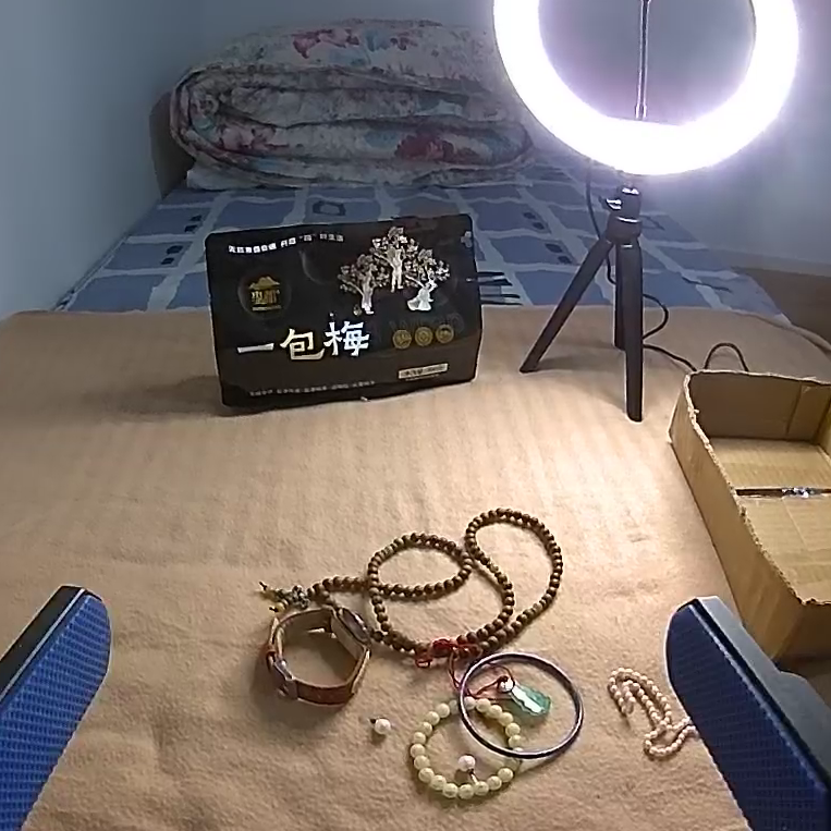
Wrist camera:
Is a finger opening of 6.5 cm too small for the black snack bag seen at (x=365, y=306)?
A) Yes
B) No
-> A) Yes
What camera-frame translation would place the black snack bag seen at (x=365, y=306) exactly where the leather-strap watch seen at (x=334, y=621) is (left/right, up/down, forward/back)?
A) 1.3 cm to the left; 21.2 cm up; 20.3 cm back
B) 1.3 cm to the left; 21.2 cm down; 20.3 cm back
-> B) 1.3 cm to the left; 21.2 cm down; 20.3 cm back
